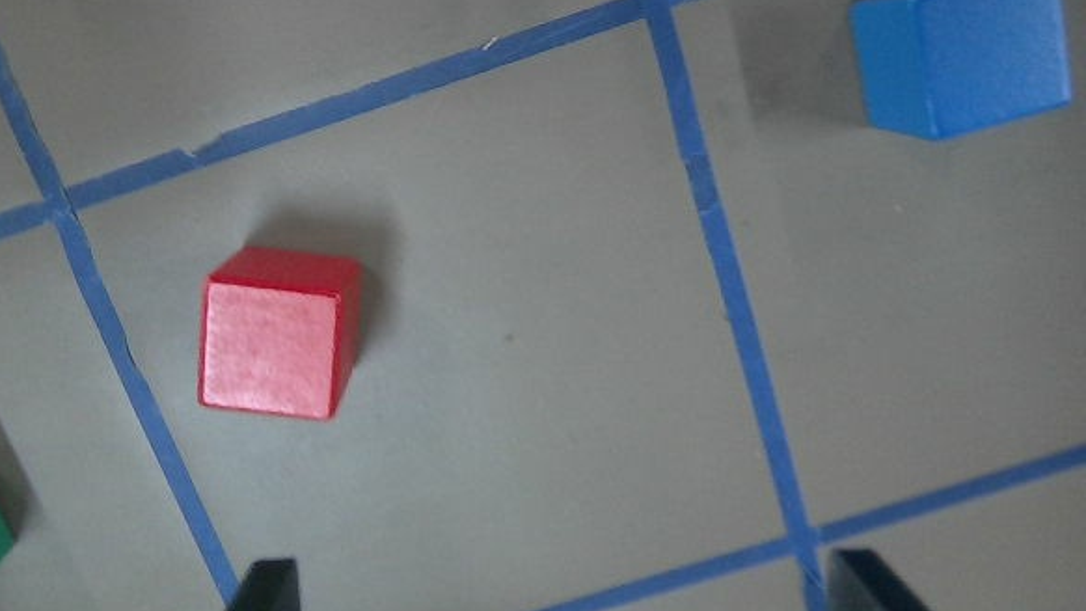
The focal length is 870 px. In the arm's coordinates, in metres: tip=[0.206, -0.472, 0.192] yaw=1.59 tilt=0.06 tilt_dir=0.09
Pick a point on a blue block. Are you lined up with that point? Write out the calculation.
Blue block: pixel (963, 49)
Going straight down, the gripper lands at: (521, 317)
Offset right in the picture ≈ 0.145 m
Offset up in the picture ≈ 0.099 m
Picture right, in the arm's axes = (cos(yaw), sin(yaw)) = (cos(1.59), sin(1.59)) = (-0.019, 1.000)
Picture up, in the arm's axes = (-sin(yaw), cos(yaw)) = (-1.000, -0.019)
Move = offset right · picture right + offset up · picture up = 0.145 · (-0.019, 1.000) + 0.099 · (-1.000, -0.019) = (-0.102, 0.143) m
New position = tip + move = (0.206, -0.472) + (-0.102, 0.143) = (0.104, -0.329) m
Distance to move = √((-0.102)² + 0.143²) = 0.176 m
Lined up (within 0.02 m)? 0.176 ≥ 0.02, so no
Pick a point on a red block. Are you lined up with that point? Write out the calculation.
Red block: pixel (280, 306)
Going straight down, the gripper lands at: (521, 317)
Offset right in the picture ≈ -0.085 m
Offset up in the picture ≈ 0.019 m
Picture right, in the arm's axes = (cos(yaw), sin(yaw)) = (cos(1.59), sin(1.59)) = (-0.019, 1.000)
Picture up, in the arm's axes = (-sin(yaw), cos(yaw)) = (-1.000, -0.019)
Move = offset right · picture right + offset up · picture up = -0.085 · (-0.019, 1.000) + 0.019 · (-1.000, -0.019) = (-0.017, -0.085) m
New position = tip + move = (0.206, -0.472) + (-0.017, -0.085) = (0.189, -0.557) m
Distance to move = √((-0.017)² + (-0.085)²) = 0.087 m
Lined up (within 0.02 m)? 0.087 ≥ 0.02, so no
